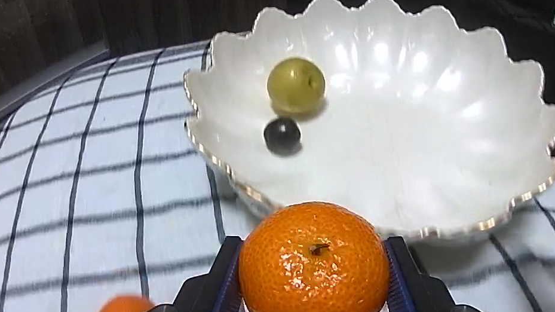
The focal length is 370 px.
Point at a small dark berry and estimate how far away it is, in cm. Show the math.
Position in the image: (282, 135)
Edges: (277, 117), (287, 156)
Span in the image = sqrt((287 - 277)**2 + (156 - 117)**2) = 40 px
Actual span ~ 3.2 cm
Depth = focal length * actual span / span in the image = 370 * 3.2 / 40 = 29.6 cm
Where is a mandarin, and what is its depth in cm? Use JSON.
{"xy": [313, 273], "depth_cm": 9.1}
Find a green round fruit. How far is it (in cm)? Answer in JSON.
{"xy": [295, 85], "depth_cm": 29.3}
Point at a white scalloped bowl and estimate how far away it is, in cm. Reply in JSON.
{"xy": [467, 188], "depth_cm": 25.2}
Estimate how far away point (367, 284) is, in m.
0.09
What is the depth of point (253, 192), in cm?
17.8
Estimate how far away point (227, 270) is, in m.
0.10
